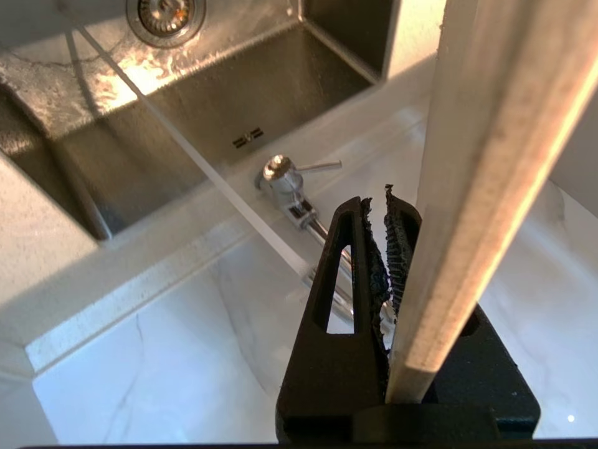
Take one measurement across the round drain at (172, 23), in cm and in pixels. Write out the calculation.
Real size ≈ 10.6 cm
Endpoints: (129, 23), (202, 23)
Size in pixels = 202 − 129 = 73 px
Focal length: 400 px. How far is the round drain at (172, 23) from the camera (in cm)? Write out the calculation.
Depth = focal length × real size / size in pixels = 400 × 10.6 / 73 = 58.1 cm
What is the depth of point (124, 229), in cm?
54.3
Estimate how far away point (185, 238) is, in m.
0.620
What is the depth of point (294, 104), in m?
0.665
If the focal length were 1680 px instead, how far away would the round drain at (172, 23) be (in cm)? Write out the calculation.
Depth = focal length × real size / size in pixels = 1680 × 10.6 / 73 = 243.9 cm
